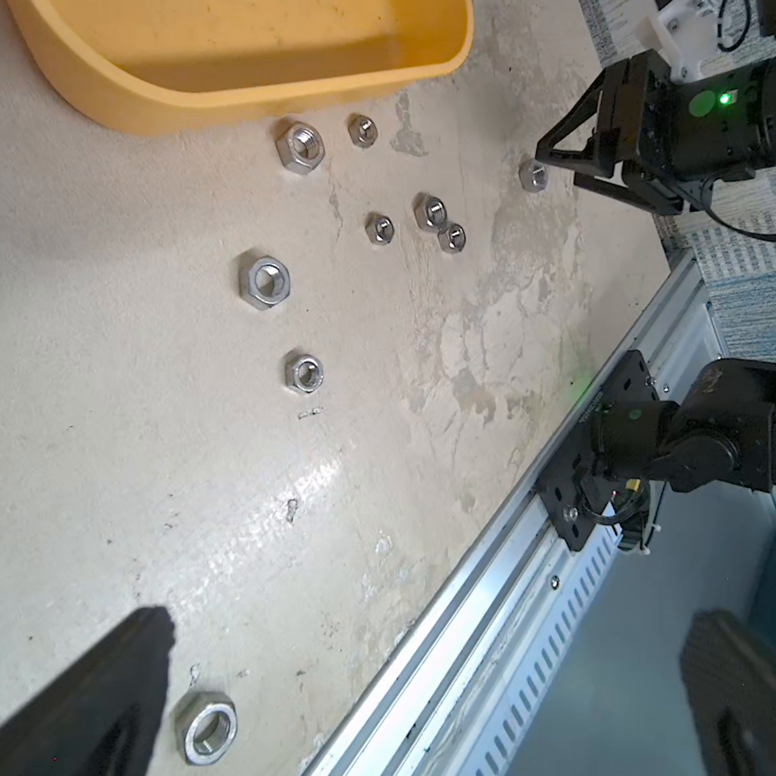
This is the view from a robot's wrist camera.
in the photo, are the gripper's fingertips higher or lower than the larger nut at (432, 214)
lower
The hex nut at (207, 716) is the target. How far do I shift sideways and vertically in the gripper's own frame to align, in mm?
left 106mm, down 174mm
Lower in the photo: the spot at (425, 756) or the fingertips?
the spot at (425, 756)
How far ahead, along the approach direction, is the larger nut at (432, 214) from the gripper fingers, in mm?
308mm
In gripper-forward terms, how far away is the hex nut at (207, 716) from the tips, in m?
0.084m
